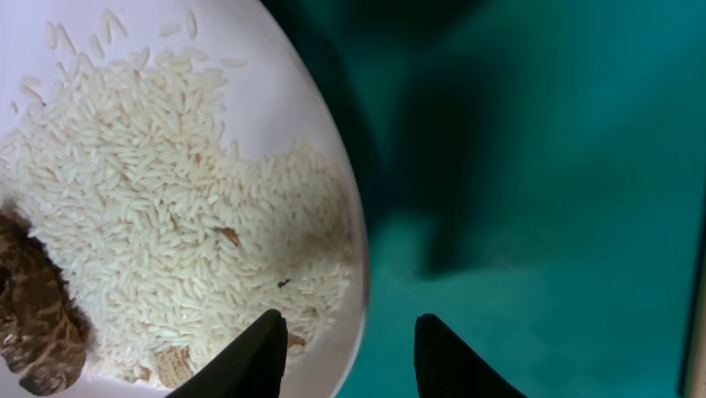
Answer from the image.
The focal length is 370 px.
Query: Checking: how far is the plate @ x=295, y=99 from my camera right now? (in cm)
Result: 9.4
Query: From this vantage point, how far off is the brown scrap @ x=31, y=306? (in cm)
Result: 11.9
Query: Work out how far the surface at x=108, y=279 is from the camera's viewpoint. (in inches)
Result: 4.8
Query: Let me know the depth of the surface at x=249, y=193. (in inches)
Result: 4.1
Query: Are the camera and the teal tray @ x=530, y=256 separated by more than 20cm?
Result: no
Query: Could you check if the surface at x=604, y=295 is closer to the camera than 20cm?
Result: yes
